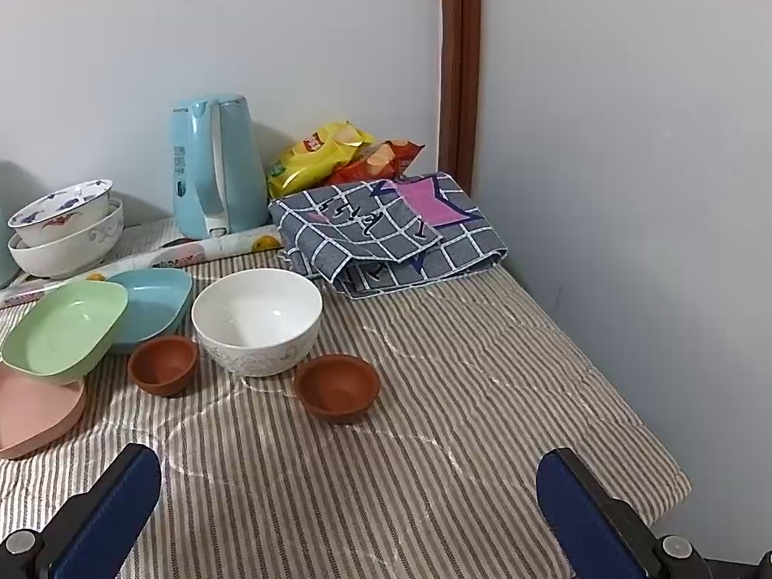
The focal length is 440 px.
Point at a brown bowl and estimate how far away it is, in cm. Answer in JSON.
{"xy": [338, 388], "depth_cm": 39.1}
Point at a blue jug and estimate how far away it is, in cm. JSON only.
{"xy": [218, 174], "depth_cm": 52.4}
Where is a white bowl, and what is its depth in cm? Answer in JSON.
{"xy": [258, 320], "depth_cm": 44.5}
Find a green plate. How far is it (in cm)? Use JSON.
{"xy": [67, 333], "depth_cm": 41.3}
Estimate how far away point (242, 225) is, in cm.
60.8
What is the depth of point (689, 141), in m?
0.329
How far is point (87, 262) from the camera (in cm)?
53.9
